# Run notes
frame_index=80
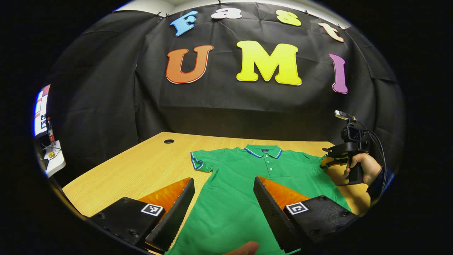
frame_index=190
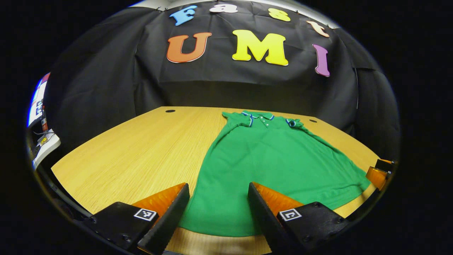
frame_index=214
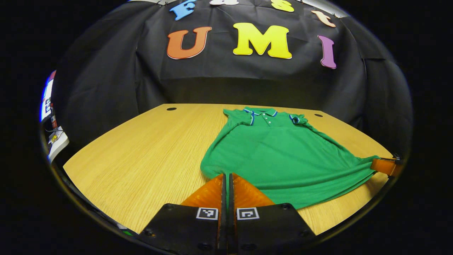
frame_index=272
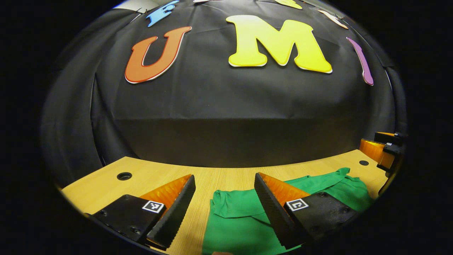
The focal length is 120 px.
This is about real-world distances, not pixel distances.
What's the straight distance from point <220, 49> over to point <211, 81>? 0.119 meters
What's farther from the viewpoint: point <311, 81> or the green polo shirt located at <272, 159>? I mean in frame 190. Point <311, 81>
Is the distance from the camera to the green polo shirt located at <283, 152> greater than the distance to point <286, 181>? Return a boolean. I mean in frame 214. True
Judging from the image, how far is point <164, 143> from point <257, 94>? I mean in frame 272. 0.279 meters
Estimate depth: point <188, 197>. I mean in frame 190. 0.113 meters
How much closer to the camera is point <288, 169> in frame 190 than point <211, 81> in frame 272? 0.065 meters
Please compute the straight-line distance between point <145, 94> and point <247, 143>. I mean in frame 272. 0.330 meters
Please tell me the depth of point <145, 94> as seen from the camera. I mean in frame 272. 0.260 meters
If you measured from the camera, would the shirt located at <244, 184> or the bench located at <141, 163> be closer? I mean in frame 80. The shirt
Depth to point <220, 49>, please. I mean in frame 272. 0.236 meters
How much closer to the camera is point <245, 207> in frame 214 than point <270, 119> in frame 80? 0.474 meters
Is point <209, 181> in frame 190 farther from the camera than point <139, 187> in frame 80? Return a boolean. False
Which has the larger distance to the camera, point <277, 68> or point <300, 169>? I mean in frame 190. Point <277, 68>
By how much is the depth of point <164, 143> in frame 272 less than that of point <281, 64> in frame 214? 0.218 meters
